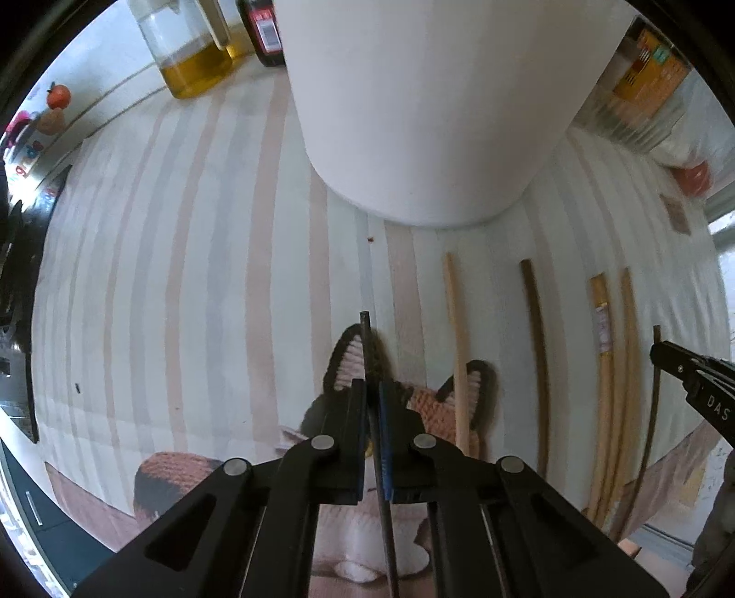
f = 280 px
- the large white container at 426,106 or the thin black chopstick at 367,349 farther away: thin black chopstick
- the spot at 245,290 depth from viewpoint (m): 0.15
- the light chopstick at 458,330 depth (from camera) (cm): 15
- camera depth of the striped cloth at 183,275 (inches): 6
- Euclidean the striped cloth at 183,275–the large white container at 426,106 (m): 0.17
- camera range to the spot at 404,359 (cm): 14
